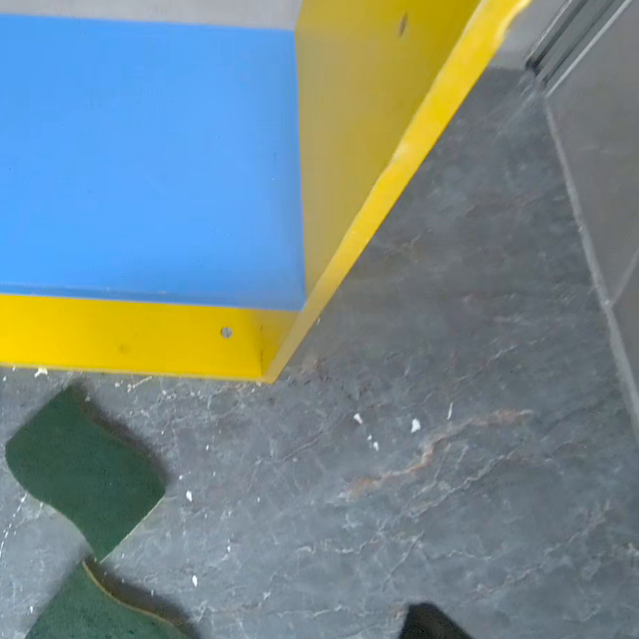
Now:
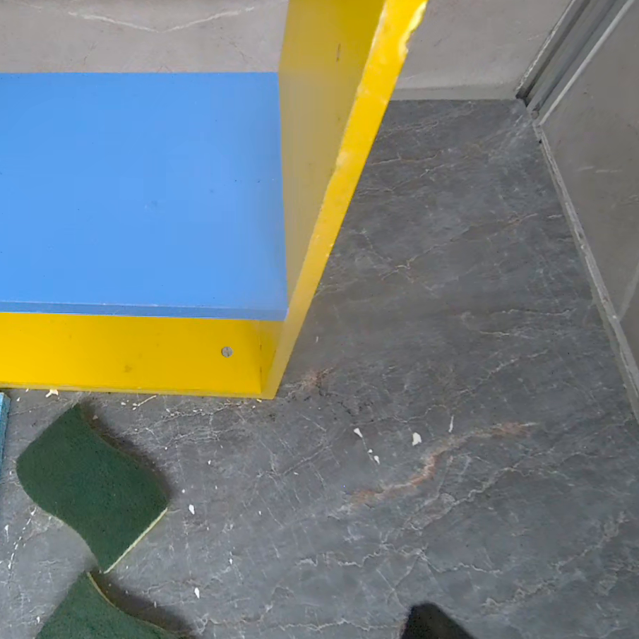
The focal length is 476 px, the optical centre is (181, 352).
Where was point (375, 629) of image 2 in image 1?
[371, 615]
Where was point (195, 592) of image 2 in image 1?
[192, 580]
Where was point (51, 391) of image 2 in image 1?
[40, 370]
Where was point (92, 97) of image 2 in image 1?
[88, 47]
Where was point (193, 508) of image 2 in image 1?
[190, 494]
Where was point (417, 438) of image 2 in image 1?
[416, 424]
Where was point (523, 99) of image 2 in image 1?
[533, 69]
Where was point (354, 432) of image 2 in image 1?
[353, 418]
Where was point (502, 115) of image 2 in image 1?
[510, 85]
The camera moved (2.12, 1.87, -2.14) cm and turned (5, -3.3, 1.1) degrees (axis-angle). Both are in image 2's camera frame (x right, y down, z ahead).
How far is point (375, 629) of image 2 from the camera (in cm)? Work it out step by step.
Match in image 1: (371, 615)
Lens distortion: small, but non-square pixels can throw off triangulation
Depth ≈ 34.3 cm
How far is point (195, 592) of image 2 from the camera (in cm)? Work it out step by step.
Match in image 1: (192, 580)
Lens distortion: small, but non-square pixels can throw off triangulation
Depth ≈ 35.7 cm
